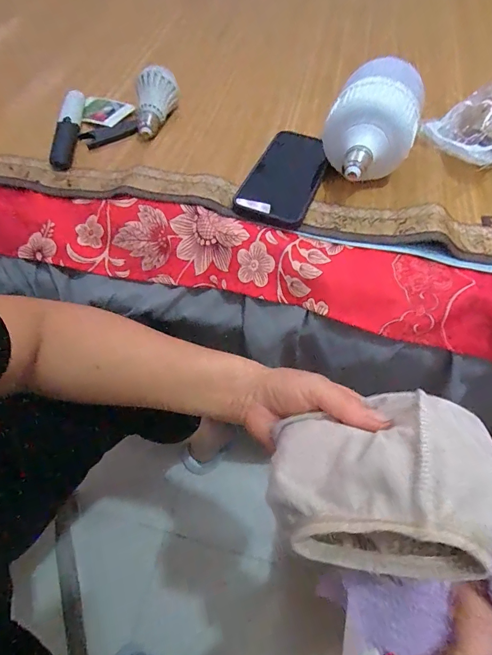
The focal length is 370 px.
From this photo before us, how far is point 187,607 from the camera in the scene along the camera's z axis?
0.616 meters

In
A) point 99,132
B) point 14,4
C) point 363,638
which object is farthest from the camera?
point 14,4

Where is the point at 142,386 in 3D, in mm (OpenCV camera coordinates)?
(-88, 50, 306)

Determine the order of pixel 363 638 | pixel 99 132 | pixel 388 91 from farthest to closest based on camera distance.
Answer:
pixel 99 132 → pixel 388 91 → pixel 363 638

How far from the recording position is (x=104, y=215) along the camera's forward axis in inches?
16.14

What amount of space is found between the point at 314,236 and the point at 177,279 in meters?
0.150

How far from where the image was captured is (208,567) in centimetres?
65.3

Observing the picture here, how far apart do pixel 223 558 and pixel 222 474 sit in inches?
5.72

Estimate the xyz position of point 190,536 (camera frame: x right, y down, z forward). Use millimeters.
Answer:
(-106, 393, 678)

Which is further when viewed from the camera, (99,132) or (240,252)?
(99,132)

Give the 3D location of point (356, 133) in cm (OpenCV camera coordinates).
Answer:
(11.4, -20.0, 38.6)

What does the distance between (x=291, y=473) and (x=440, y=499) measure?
80 mm

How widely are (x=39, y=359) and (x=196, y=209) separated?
21.2cm

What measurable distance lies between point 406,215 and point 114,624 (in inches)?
29.11

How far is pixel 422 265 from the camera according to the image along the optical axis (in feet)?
1.201

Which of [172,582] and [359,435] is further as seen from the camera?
[172,582]

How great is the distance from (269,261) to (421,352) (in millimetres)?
177

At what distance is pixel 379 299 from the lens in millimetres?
363

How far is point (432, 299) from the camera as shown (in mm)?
353

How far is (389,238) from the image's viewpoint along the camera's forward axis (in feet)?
1.254

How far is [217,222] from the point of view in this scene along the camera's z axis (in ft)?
1.269

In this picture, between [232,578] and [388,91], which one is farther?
[232,578]

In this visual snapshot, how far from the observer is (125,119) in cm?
50.8
